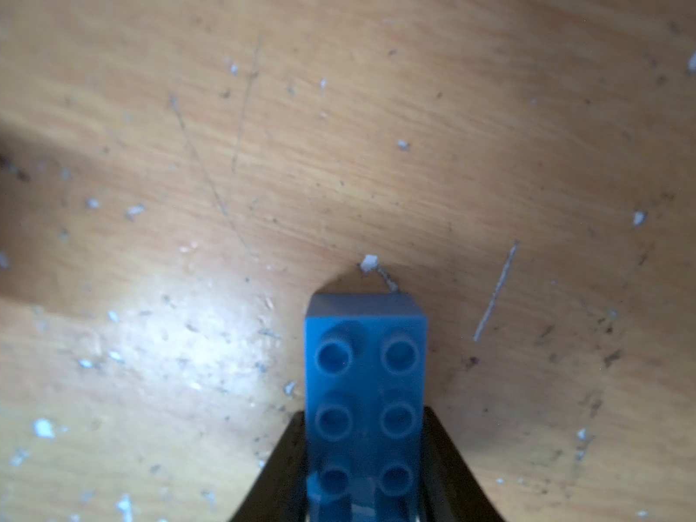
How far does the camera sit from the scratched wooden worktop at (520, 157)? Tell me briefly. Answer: 0.084 meters.
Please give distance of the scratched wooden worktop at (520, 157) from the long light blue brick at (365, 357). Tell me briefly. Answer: They're about 0.069 meters apart.
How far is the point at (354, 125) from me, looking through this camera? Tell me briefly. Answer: About 0.081 meters from the camera.
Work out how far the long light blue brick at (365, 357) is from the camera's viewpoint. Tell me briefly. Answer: 0.072 meters, roughly.
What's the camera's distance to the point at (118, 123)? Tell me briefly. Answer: 0.079 meters or so.
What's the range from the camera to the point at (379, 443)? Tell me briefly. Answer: About 0.075 meters.
